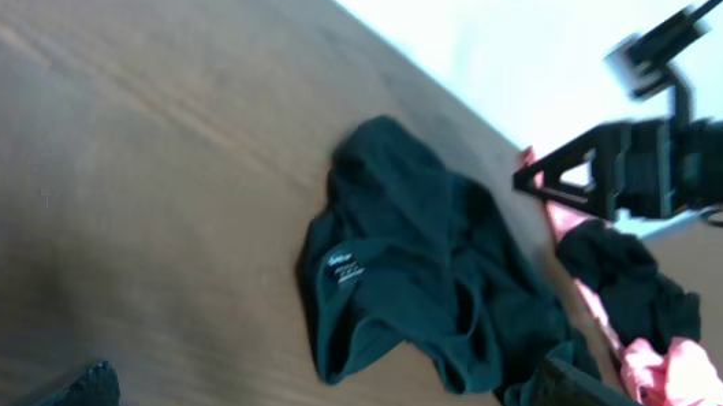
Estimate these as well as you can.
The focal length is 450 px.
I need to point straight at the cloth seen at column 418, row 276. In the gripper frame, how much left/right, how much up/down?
Right: 7.9 centimetres / down: 11.6 centimetres
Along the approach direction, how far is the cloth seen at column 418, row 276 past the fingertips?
22.3 centimetres
